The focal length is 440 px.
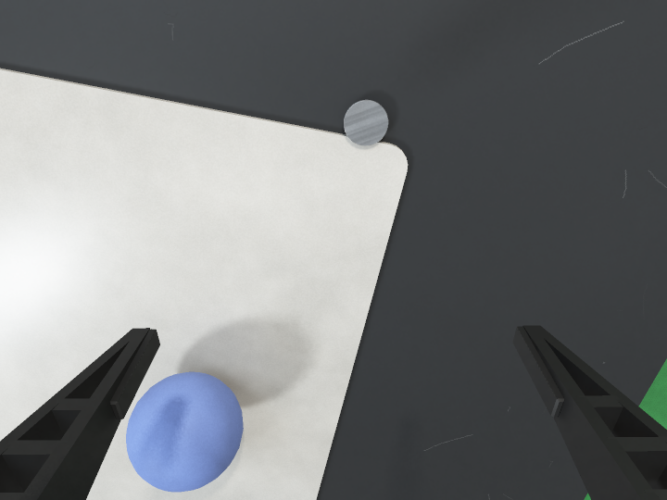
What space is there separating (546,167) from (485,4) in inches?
2.88

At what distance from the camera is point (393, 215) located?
0.668 feet

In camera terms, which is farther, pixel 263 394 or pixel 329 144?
pixel 263 394

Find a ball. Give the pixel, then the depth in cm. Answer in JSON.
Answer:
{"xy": [184, 431], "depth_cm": 20.2}

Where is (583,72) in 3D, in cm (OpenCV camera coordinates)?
(10.1, -7.2, 17.9)

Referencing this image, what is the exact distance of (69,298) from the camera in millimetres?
224

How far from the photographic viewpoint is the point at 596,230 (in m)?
0.211

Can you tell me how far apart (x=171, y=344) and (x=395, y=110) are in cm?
16.6

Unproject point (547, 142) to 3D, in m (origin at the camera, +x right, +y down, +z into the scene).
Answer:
(0.093, -0.047, 0.191)

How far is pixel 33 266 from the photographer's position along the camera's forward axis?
0.215 meters

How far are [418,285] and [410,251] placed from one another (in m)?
0.020

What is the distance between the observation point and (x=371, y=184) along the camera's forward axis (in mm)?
197

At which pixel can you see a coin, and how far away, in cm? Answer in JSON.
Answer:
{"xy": [366, 122], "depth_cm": 18.2}

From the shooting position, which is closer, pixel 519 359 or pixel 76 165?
pixel 76 165

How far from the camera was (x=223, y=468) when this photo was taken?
0.711 ft

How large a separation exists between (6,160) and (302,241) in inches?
5.20

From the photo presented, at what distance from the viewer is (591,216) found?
0.208 meters

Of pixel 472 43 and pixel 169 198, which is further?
pixel 169 198

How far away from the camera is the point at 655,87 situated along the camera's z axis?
7.14 inches
